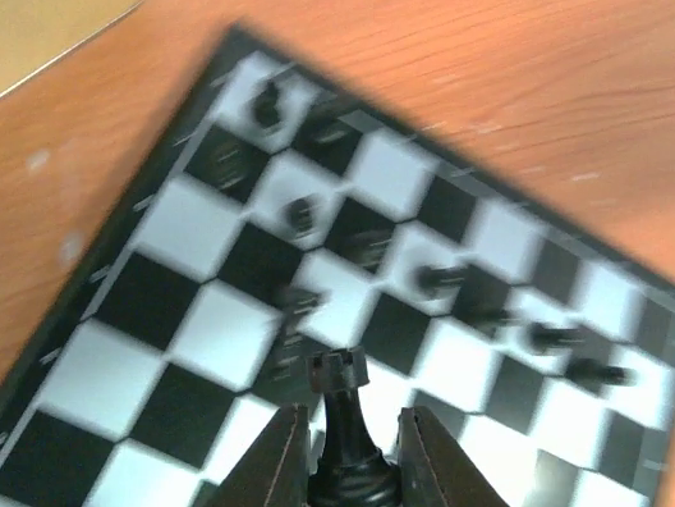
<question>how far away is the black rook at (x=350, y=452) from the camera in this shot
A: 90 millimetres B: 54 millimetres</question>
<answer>A</answer>
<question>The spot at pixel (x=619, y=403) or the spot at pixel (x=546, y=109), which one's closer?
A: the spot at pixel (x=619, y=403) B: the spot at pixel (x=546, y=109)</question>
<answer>A</answer>
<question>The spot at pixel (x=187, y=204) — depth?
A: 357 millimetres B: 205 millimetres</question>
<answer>B</answer>
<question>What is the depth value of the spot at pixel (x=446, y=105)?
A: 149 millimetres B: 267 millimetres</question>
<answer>B</answer>
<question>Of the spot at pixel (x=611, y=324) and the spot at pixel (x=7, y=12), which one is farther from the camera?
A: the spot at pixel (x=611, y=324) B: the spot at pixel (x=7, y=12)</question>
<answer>A</answer>
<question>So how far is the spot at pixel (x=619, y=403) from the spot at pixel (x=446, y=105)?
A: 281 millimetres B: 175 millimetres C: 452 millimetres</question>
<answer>B</answer>
